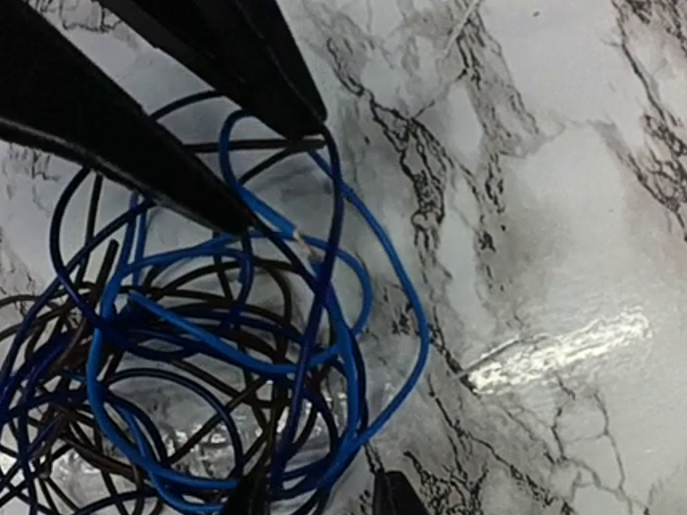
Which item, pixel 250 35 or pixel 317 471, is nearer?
pixel 250 35

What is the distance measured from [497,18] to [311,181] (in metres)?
0.071

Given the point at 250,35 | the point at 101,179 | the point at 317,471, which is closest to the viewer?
the point at 250,35

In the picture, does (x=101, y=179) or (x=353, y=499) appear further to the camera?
(x=101, y=179)

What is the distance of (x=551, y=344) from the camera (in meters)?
0.126

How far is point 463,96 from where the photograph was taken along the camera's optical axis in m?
0.141

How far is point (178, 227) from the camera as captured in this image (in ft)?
0.479

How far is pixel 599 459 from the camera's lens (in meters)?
0.119

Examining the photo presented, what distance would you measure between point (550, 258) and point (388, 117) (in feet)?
0.182

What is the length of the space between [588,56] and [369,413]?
4.41 inches

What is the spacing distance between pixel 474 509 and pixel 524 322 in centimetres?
4.7

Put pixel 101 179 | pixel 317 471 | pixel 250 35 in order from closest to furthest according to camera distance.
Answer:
pixel 250 35, pixel 317 471, pixel 101 179

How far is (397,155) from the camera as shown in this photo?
0.461 ft

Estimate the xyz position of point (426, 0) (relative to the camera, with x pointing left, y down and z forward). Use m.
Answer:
(-0.025, -0.074, 0.148)

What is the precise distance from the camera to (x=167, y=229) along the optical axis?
14.6cm

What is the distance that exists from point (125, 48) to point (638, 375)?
0.583ft

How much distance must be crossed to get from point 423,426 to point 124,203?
10.2 cm

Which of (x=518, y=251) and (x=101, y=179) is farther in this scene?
(x=101, y=179)

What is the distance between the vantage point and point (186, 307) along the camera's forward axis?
0.135 m

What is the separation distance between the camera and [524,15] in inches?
5.60

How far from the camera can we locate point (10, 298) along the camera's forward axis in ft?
0.496

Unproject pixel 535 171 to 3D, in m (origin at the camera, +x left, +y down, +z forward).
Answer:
(-0.049, -0.021, 0.134)

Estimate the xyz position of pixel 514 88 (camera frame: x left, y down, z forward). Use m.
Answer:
(-0.046, -0.045, 0.139)
